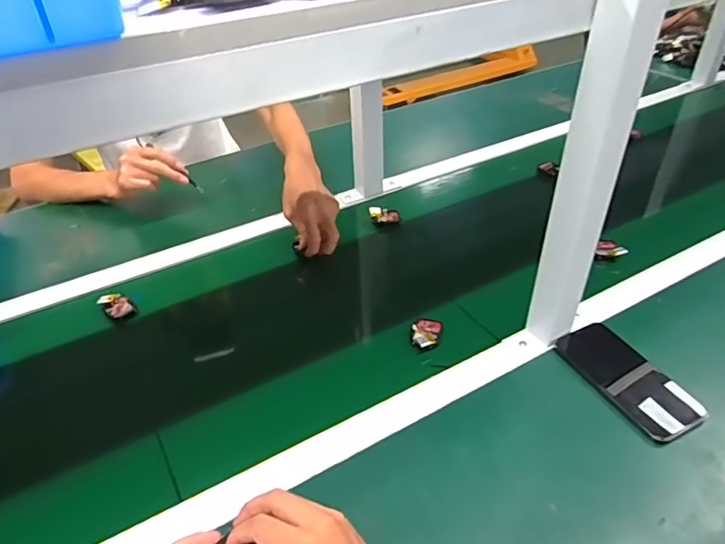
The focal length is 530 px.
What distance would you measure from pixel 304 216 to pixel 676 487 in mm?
549

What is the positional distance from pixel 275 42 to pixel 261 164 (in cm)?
81.9

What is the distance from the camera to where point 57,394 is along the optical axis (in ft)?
2.709

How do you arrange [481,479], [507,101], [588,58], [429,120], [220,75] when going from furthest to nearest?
1. [429,120]
2. [507,101]
3. [481,479]
4. [588,58]
5. [220,75]

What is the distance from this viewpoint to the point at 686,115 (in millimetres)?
1263

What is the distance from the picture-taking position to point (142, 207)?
1034 millimetres

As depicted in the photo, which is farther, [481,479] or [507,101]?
[507,101]

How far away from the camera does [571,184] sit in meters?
0.530

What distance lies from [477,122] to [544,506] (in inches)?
40.65

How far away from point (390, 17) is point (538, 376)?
1.411 feet

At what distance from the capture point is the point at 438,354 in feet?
2.139

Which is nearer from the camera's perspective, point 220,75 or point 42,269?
point 220,75

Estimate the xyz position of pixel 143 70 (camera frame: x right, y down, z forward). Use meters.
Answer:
(-0.126, -0.115, 0.300)

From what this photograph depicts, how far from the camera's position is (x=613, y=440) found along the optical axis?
0.543 meters

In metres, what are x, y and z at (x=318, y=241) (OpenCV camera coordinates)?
(-0.065, -0.045, 0.774)

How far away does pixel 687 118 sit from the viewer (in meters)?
1.263

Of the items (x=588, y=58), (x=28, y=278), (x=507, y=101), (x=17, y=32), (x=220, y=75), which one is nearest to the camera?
(x=17, y=32)

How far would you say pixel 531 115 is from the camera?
1.227 meters

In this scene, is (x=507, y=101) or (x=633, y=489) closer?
(x=633, y=489)

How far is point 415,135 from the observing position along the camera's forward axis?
1.449m

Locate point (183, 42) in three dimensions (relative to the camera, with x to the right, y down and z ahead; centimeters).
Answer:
(-10.3, -13.2, 30.0)

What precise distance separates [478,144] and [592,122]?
35.81 inches

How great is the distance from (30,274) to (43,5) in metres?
0.698
